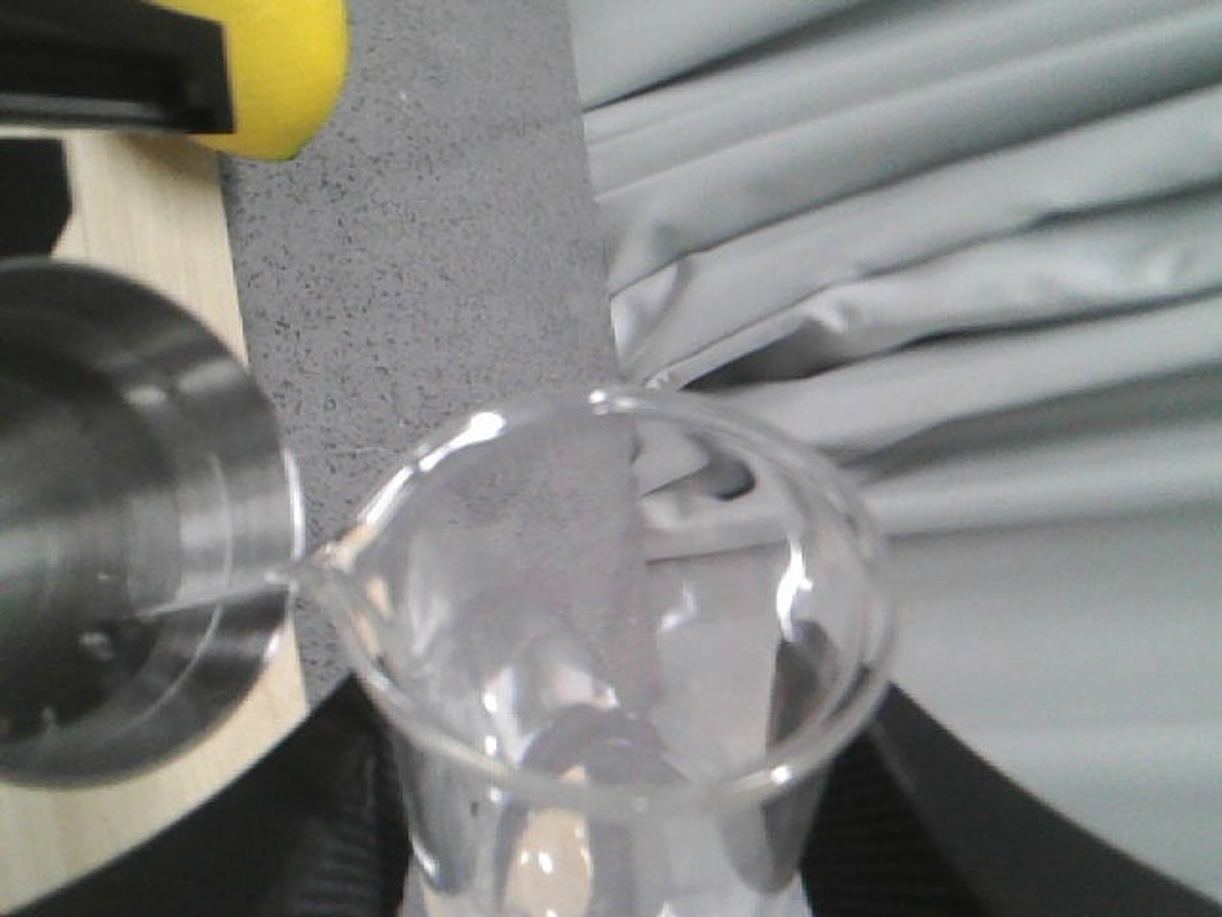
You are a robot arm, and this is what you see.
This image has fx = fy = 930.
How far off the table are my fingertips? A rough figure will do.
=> about 7 inches
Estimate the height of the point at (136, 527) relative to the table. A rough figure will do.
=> about 5 inches
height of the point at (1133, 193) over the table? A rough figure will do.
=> about 11 inches
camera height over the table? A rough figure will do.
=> about 9 inches
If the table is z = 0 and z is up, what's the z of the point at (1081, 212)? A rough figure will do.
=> about 10 inches
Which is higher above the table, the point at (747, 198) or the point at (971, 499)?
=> the point at (971, 499)
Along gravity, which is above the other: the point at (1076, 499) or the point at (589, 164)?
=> the point at (1076, 499)
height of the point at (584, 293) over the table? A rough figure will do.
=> about 0 inches
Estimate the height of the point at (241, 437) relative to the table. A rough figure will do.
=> about 6 inches
